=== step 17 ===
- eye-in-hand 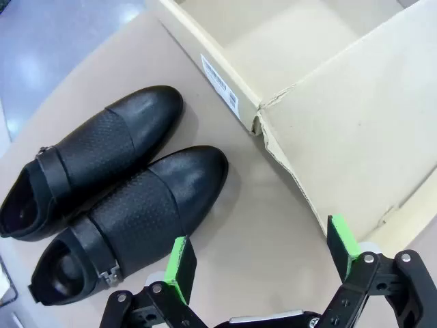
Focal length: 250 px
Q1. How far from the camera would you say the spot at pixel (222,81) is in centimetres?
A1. Roughly 18.0 centimeters from the viewpoint.

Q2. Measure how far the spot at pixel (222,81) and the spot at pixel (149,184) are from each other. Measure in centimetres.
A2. About 12.1 centimeters.

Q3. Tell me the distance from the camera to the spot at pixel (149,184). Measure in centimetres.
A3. It's 23.6 centimeters away.

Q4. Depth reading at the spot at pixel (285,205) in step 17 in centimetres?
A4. 26.0 centimeters or so.

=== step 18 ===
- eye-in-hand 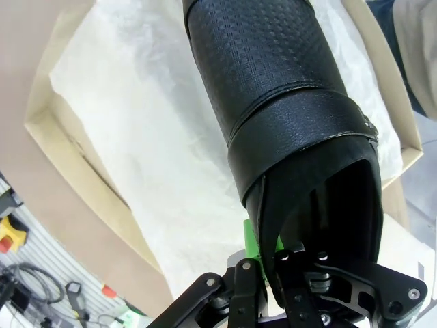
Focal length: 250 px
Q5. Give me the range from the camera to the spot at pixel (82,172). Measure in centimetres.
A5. Estimated at 31.3 centimeters.

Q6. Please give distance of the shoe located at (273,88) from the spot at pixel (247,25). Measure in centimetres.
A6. Around 3.5 centimeters.

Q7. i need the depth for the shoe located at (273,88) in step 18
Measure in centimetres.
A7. I'd estimate 9.7 centimeters.

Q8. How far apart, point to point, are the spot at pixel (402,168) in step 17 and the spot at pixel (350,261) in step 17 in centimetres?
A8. Approximately 19.2 centimeters.

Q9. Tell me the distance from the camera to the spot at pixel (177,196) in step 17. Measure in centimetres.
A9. I'd say 23.8 centimeters.

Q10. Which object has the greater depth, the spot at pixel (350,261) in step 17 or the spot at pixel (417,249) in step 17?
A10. It's the spot at pixel (417,249) in step 17.

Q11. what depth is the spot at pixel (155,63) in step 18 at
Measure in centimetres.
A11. I'd estimate 18.0 centimeters.

